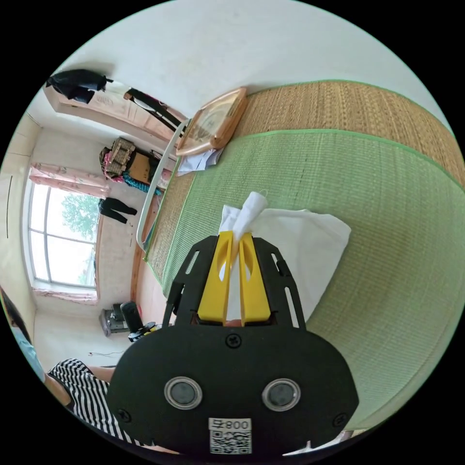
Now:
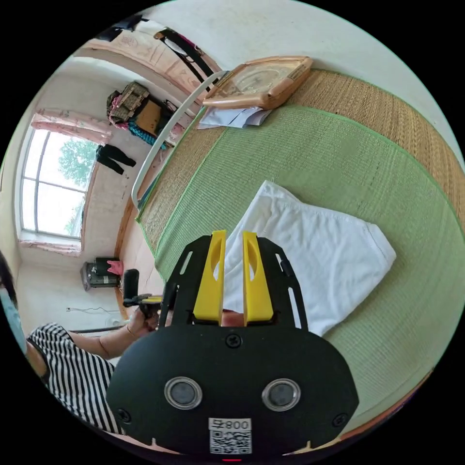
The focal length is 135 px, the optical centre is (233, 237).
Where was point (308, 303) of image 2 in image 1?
hidden
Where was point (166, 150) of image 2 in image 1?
[161, 195]
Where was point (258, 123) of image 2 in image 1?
[215, 162]
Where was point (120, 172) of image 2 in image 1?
[124, 221]
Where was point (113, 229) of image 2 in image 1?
[126, 276]
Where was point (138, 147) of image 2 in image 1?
[136, 196]
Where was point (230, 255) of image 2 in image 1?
hidden
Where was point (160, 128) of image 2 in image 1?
[151, 176]
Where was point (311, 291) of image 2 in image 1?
hidden
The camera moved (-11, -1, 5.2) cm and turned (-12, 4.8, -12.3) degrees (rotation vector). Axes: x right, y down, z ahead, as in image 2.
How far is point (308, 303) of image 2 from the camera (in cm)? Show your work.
In image 1: hidden, so can't triangulate
Depth ≈ 23.8 cm
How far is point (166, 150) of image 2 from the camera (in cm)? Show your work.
In image 1: (161, 195)
Lens distortion: too large to triangulate
Depth ≈ 174.2 cm
